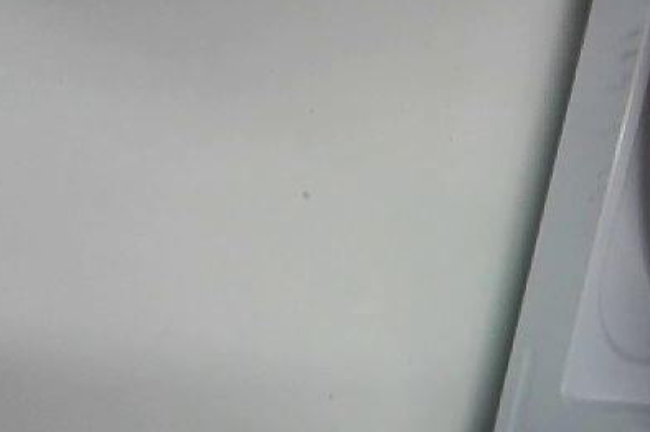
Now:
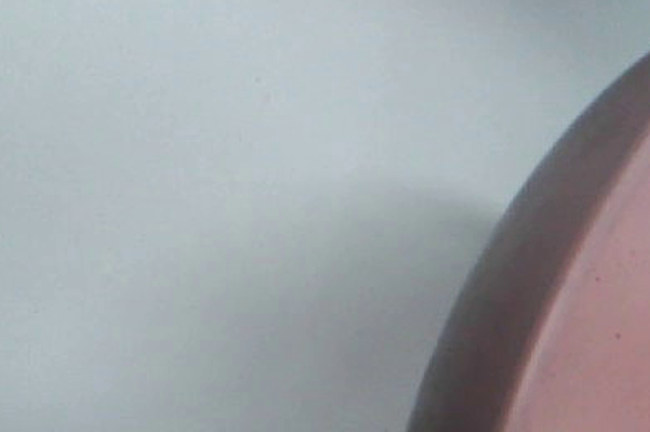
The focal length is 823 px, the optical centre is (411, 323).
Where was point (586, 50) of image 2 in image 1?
[186, 83]
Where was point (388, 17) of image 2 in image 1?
out of view
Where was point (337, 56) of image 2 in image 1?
out of view
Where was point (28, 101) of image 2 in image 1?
out of view
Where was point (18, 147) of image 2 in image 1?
out of view
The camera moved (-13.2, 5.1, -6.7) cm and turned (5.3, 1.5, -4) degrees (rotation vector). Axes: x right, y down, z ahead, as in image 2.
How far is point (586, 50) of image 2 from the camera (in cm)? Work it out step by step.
In image 1: (186, 83)
Lens distortion: small
With the camera's turn undone = (186, 83) rotated by (-5.3, -1.5, 4) degrees = (183, 147)
Parallax in x = 183 - 586 = -403 px
Pixels from centre = 183 - 411 = -228 px
Depth = (focal length × move right - pixels from centre × move ahead) / parallax = (823 × (-13.2) - (-228) × (-6.7)) / (-403) = (-10863.6 - 1527.6) / (-403) = -12391.2 / (-403) = 30.7 cm
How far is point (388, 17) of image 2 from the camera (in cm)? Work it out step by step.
In image 1: out of view, so can't triangulate
Depth ≈ 25.7 cm
